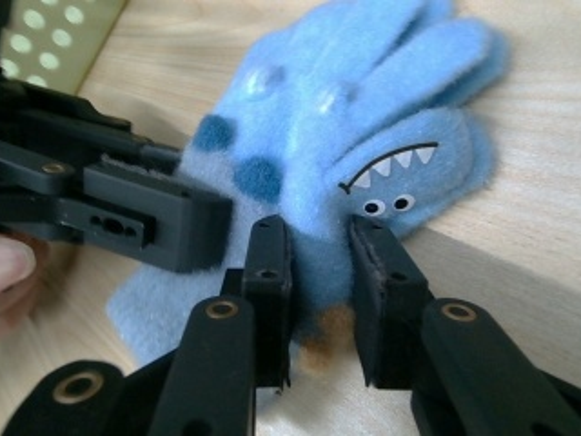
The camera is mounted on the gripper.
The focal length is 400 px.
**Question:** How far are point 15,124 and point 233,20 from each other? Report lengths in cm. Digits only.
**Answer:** 10.0

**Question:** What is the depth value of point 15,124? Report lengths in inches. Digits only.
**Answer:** 5.4

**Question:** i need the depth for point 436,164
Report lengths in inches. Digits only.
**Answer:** 3.8

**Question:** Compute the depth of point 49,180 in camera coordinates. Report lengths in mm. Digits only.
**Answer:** 100

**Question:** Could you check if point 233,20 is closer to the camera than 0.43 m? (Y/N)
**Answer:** Y

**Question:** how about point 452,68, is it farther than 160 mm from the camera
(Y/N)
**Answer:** N

